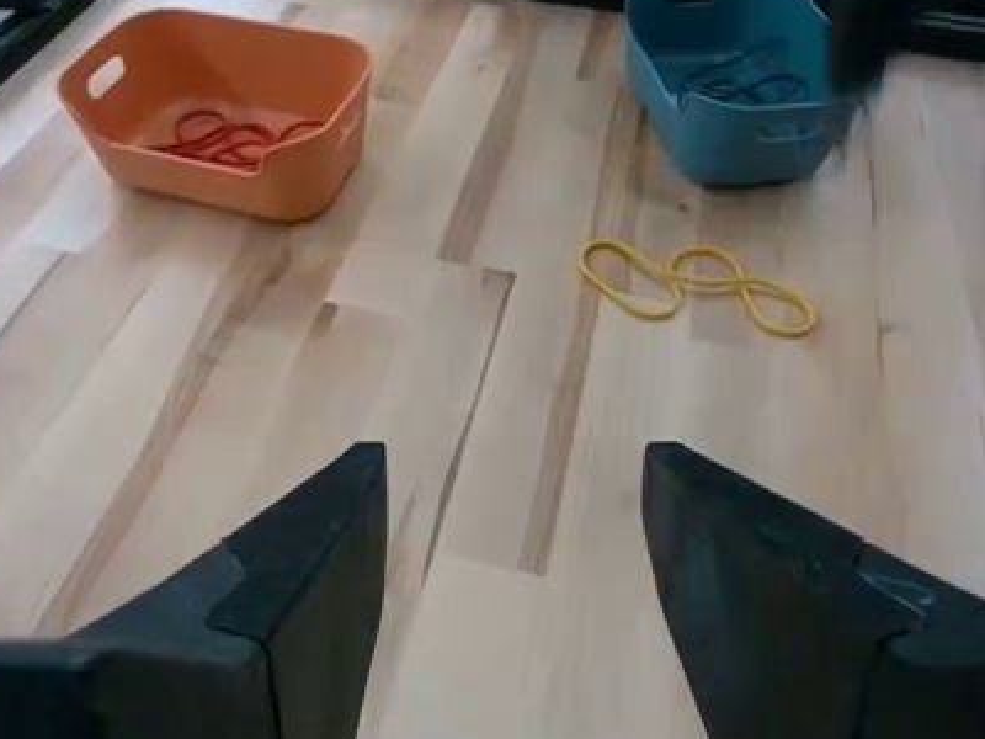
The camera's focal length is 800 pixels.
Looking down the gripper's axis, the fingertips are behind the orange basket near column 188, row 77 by 0.406 meters.
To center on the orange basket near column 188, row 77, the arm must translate left.
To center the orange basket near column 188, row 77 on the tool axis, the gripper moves 0.167 meters left and 0.038 meters up.
